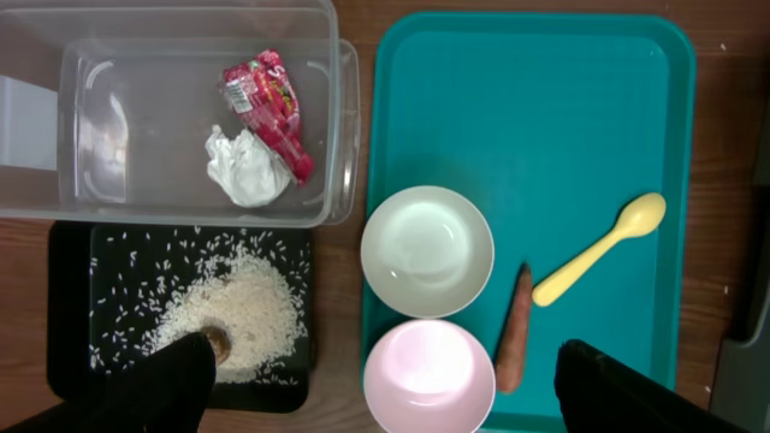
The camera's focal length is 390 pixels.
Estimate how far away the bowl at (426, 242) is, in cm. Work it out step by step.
Physical size ~ 12.4 cm
Opposite edges: (361, 252), (493, 252)
Apparent size = 493 - 361 = 132 px
Depth = focal length * physical size / apparent size = 390 * 12.4 / 132 = 36.6 cm
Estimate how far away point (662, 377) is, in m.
0.37
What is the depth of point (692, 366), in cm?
38.5
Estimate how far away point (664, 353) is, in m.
0.37
